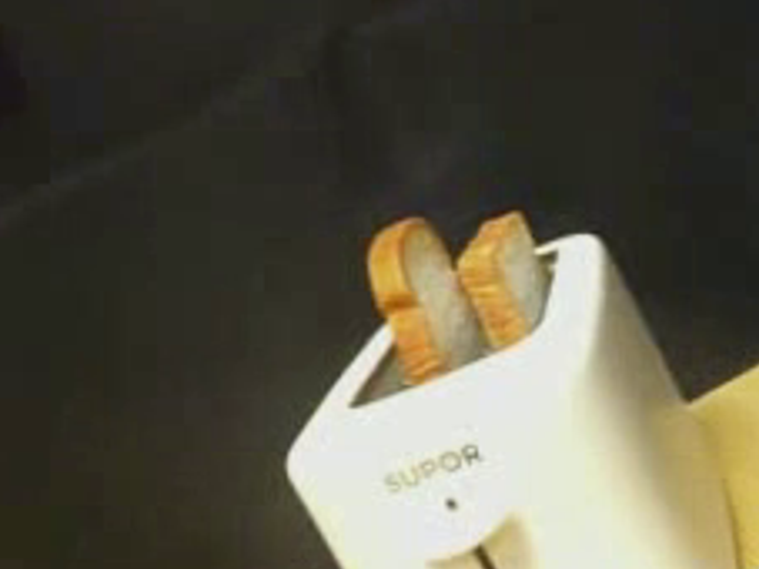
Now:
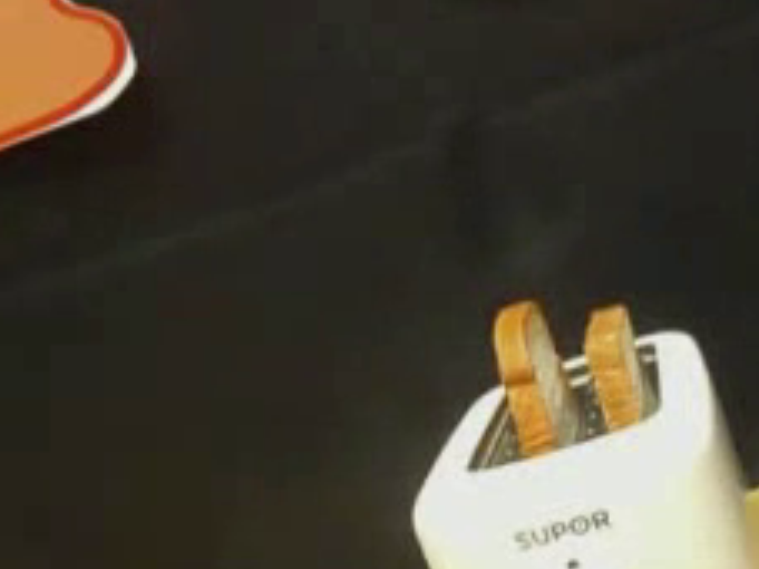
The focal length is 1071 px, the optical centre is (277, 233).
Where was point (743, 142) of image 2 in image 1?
[637, 32]
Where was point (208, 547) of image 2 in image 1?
[137, 506]
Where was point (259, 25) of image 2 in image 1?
out of view
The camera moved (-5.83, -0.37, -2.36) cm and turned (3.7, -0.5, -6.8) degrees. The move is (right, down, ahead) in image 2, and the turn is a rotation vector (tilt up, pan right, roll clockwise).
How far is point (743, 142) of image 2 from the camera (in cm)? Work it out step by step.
Match in image 1: (637, 32)
Lens distortion: too large to triangulate
Depth by eye ≈ 57.2 cm
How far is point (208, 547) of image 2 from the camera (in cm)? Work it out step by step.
Match in image 1: (137, 506)
Lens distortion: too large to triangulate
Depth by eye ≈ 60.9 cm
